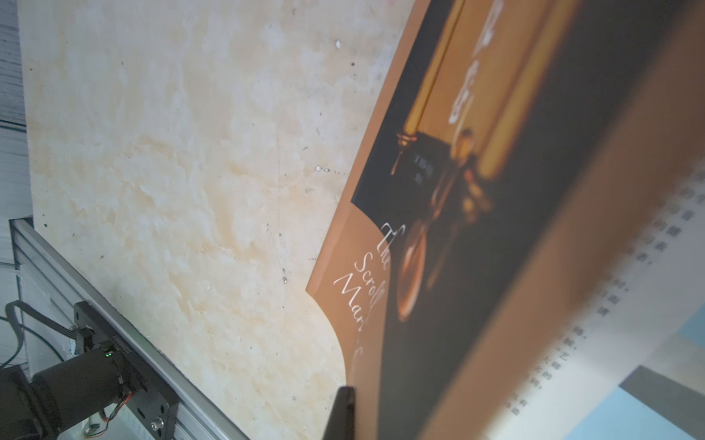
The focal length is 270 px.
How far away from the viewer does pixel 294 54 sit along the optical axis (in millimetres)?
167

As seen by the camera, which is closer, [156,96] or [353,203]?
[353,203]

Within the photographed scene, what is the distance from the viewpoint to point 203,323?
247 millimetres

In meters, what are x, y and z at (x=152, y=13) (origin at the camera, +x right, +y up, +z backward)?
(-0.156, 0.151, -0.219)

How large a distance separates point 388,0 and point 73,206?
16.22 inches

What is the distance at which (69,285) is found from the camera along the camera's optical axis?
0.354 metres

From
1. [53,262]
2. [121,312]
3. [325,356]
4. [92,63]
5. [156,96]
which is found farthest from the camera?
[53,262]

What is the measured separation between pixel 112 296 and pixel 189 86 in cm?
26.3

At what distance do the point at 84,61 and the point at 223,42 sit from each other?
195 mm

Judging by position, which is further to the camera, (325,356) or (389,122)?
(325,356)

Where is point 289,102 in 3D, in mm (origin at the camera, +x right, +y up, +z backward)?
(-40, 68, -173)

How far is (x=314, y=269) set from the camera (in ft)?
0.590

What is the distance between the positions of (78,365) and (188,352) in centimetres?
12.3

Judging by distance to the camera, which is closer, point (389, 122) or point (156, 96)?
point (389, 122)

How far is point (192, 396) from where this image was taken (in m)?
0.270

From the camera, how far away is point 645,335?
11.6 centimetres

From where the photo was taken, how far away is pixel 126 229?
283mm

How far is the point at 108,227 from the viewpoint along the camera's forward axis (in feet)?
0.983

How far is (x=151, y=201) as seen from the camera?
255 millimetres

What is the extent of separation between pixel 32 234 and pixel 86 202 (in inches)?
6.92

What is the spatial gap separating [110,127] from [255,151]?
0.190m

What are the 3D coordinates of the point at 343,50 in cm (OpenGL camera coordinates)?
(-0.5, 8.7, -15.4)

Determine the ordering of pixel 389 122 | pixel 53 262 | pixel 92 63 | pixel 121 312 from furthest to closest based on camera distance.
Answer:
pixel 53 262
pixel 121 312
pixel 92 63
pixel 389 122
